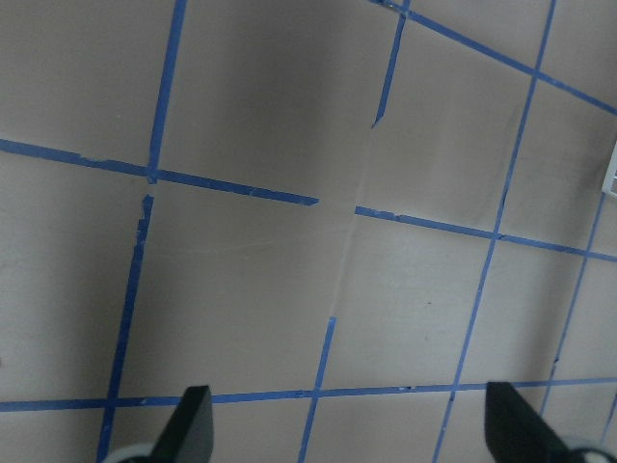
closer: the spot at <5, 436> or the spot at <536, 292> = spot at <5, 436>
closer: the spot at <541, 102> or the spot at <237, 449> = spot at <237, 449>
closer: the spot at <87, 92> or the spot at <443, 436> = spot at <87, 92>
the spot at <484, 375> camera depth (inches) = 27.9
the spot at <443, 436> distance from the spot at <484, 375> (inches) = 4.5
